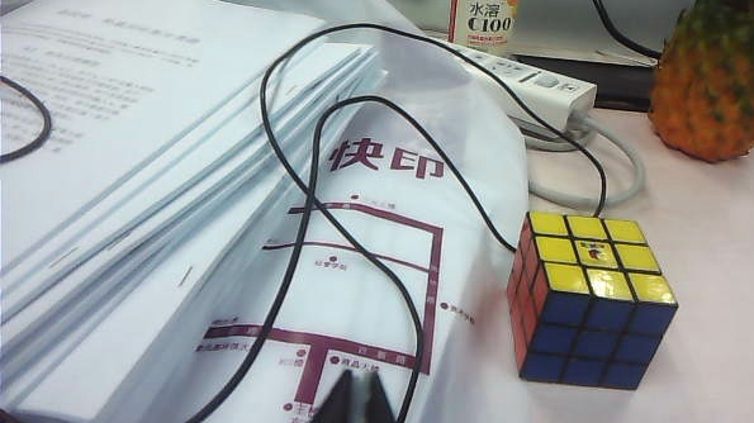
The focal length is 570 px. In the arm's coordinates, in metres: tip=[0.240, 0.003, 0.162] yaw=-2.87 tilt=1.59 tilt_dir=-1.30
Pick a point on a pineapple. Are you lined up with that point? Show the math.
Pineapple: at (729, 74)
Spot straight below the gripper: below the image
Gap right in the image ≈ 0.240 m
Gap up in the image ≈ 0.339 m
Image right, in the arm's axes = (cos(yaw), sin(yaw)) = (cos(-2.87), sin(-2.87)) = (-0.963, -0.268)
Image up, in the arm's axes = (-sin(yaw), cos(yaw)) = (0.268, -0.963)
Move = gap right · image right + gap up · image up = 0.240 · (-0.963, -0.268) + 0.339 · (0.268, -0.963) = (-0.140, -0.391) m
Goal = tip + move = (0.240, 0.003) + (-0.140, -0.391) = (0.100, -0.388) m
Distance to move = √((-0.140)² + (-0.391)²) = 0.415 m
Lined up (within 0.02 m)? 0.415 ≥ 0.02, so no
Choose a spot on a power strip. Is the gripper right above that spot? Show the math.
Power strip: at (532, 88)
Spot straight below the gripper: below the image
Gap right in the image ≈ 0.103 m
Gap up in the image ≈ 0.362 m
Image right, in the arm's axes = (cos(yaw), sin(yaw)) = (cos(-2.87), sin(-2.87)) = (-0.963, -0.268)
Image up, in the arm's axes = (-sin(yaw), cos(yaw)) = (0.268, -0.963)
Move = gap right · image right + gap up · image up = 0.103 · (-0.963, -0.268) + 0.362 · (0.268, -0.963) = (-0.002, -0.376) m
Goal = tip + move = (0.240, 0.003) + (-0.002, -0.376) = (0.238, -0.373) m
Distance to move = √((-0.002)² + (-0.376)²) = 0.376 m
Lined up (within 0.02 m)? 0.376 ≥ 0.02, so no
